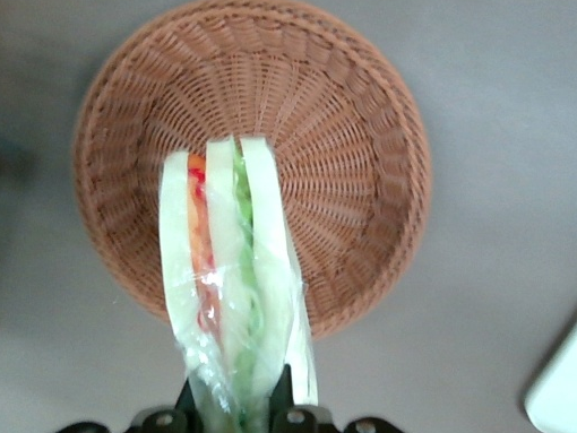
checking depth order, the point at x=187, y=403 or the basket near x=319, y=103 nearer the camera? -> The point at x=187, y=403 is in front.
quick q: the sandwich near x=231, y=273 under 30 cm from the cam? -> yes
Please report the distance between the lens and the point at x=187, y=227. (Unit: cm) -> Its depth is about 15.7 cm.
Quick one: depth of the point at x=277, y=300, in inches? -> Estimated at 5.8 in.
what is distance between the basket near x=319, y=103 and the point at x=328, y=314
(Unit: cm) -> About 18.5 cm.
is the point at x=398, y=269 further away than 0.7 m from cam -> no
